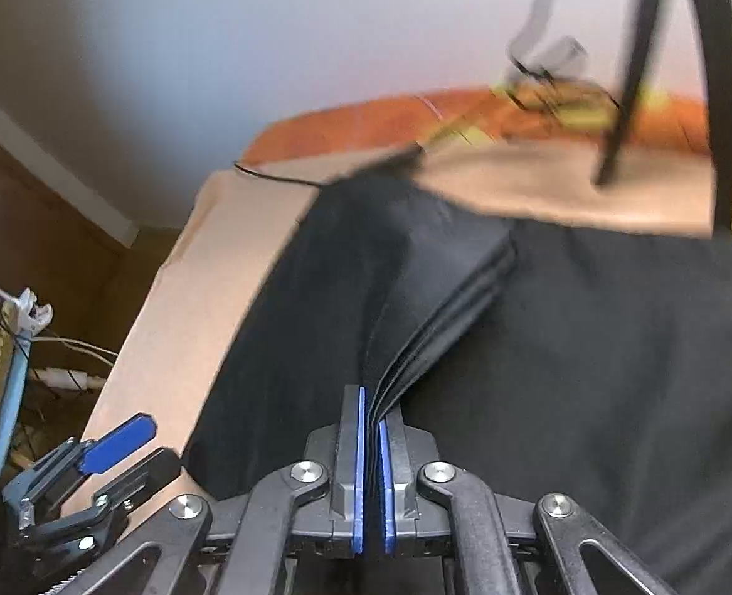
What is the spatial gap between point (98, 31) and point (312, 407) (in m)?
0.64

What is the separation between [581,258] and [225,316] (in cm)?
25.2

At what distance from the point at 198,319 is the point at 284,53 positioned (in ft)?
0.96

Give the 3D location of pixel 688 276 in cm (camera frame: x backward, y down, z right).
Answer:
(-13.8, -0.9, 15.4)

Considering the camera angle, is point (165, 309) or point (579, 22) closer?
point (579, 22)

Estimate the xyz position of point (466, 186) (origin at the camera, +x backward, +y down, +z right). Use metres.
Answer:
(-0.246, -0.073, 0.067)

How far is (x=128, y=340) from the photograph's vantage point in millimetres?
358

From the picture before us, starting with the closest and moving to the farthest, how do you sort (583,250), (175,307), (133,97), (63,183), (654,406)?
1. (654,406)
2. (583,250)
3. (175,307)
4. (133,97)
5. (63,183)

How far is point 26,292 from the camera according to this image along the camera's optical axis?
0.51 meters

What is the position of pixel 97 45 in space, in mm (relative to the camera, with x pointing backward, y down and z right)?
(-422, -413, -440)

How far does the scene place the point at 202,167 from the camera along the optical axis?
0.69 meters

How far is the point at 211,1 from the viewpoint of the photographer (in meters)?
0.31

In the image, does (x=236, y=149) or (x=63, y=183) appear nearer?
(x=236, y=149)

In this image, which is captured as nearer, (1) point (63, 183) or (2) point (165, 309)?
(2) point (165, 309)

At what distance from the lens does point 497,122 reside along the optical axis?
268 mm

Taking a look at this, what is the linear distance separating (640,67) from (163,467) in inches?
11.58

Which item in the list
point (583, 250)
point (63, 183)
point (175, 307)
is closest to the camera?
point (583, 250)

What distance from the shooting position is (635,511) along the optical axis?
10.9cm

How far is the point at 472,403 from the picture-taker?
0.17 metres

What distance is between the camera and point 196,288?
33.5 cm

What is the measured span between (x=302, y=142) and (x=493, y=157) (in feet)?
0.74

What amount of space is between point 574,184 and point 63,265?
1698 mm

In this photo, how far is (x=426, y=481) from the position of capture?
74mm
